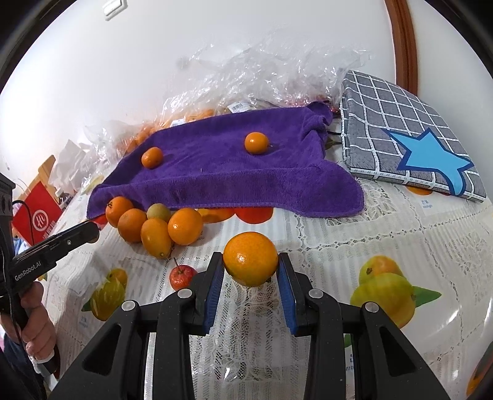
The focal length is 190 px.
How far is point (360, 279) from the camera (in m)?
0.118
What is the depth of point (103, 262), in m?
0.174
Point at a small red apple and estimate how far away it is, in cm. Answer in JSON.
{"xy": [182, 274], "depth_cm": 13.0}
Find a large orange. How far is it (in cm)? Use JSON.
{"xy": [250, 260], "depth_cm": 10.0}
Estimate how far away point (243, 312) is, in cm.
11.9
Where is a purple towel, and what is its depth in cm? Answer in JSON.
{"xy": [308, 186], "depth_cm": 15.6}
